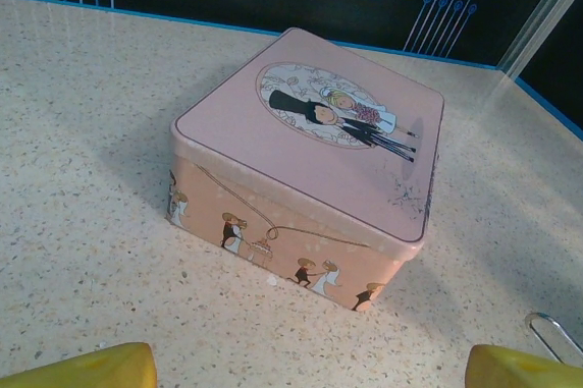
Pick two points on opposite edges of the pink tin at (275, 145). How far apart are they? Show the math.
Real span ≈ 17.5 cm
Edge pixels: (192, 107), (427, 216)
Span in pixels = √((427 - 192)² + (216 - 107)²) = 259 px
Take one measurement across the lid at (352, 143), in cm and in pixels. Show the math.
Real span ≈ 17.3 cm
Edge pixels: (221, 84), (431, 179)
Span in pixels = √((431 - 221)² + (179 - 84)²) = 230 px
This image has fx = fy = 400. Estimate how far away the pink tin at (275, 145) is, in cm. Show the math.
Distance from the camera = focal length · real span / span in pixels = 400 · 17.5 / 259 = 27.0 cm
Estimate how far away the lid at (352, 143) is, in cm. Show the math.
Distance from the camera = focal length · real span / span in pixels = 400 · 17.3 / 230 = 30.1 cm
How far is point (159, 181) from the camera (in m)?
0.331
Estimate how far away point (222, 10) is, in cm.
59.0
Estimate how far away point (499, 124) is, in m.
0.628
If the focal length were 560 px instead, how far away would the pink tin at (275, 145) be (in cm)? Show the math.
Distance from the camera = focal length · real span / span in pixels = 560 · 17.5 / 259 = 37.8 cm
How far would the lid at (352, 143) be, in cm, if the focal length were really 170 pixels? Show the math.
Distance from the camera = focal length · real span / span in pixels = 170 · 17.3 / 230 = 12.8 cm
